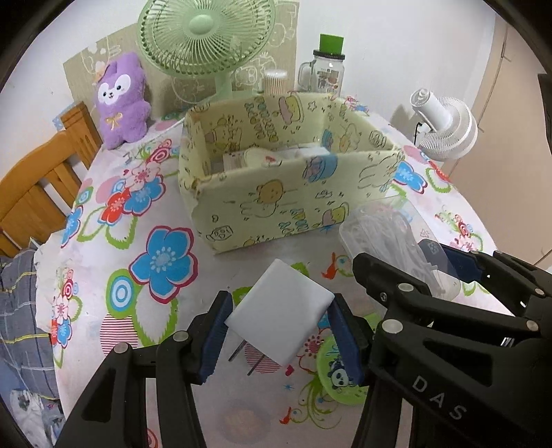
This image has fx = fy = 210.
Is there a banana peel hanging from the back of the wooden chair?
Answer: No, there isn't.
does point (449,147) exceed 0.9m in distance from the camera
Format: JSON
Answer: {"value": false}
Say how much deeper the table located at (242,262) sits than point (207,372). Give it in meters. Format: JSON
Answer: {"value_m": 0.144}
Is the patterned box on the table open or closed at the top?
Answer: The box is open at the top.
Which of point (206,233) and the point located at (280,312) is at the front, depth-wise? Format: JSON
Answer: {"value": "point located at (280,312)"}
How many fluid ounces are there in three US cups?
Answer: There are 24 US fluid ounces in three US cups.
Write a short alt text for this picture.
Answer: A black gripper holds a white, squarish object above a table with a floral cloth, with a patterned box and a green fan behind it.
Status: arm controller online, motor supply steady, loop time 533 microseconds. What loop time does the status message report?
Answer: The reported loop time is 533 microseconds.
